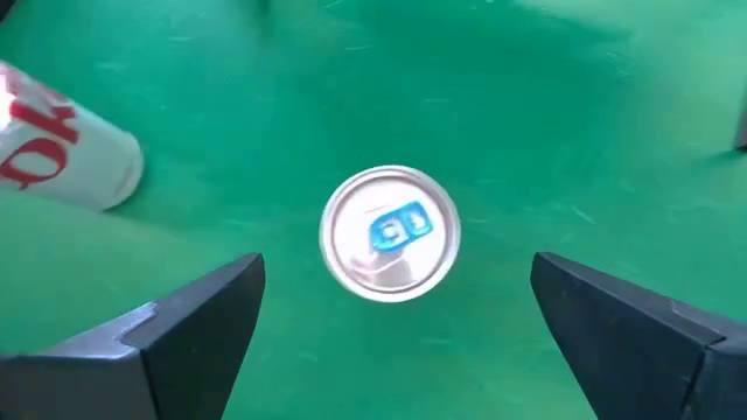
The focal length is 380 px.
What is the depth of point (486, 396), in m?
0.259
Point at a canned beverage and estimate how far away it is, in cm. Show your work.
Pixel: (390, 231)
Edges: (320, 233), (460, 233)
Size in pixels = 460 - 320 = 140 px
Physical size ≈ 5.4 cm
Distance from the camera = focal length × physical size / size in pixels = 380 × 5.4 / 140 = 14.7 cm
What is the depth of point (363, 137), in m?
0.305
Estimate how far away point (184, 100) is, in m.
0.323
